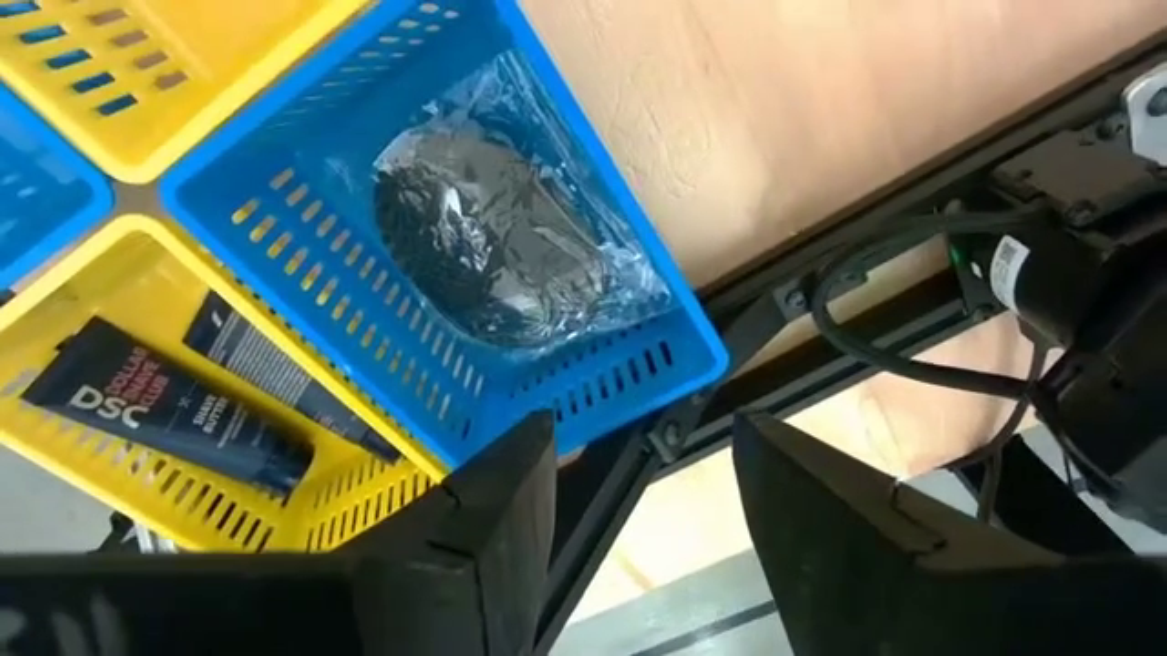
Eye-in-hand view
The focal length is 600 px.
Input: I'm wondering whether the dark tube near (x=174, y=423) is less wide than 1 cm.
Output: no
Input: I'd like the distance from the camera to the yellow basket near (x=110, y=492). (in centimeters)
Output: Roughly 22.5 cm from the viewpoint.
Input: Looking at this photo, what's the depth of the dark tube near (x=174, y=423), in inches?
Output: 9.4 in.
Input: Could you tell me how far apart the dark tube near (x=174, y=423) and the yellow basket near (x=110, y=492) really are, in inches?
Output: The distance is about 1.3 in.
